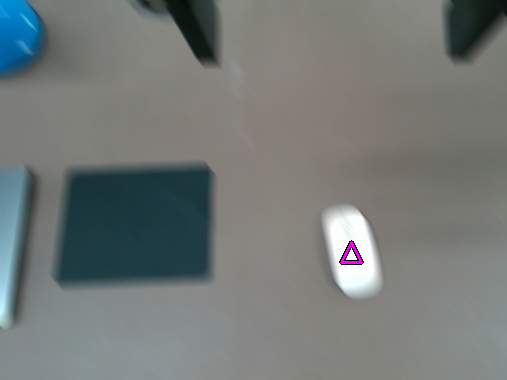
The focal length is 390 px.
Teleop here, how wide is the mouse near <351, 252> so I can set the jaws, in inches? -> 2.3
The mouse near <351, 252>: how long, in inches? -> 4.5
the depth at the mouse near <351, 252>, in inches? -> 20.2
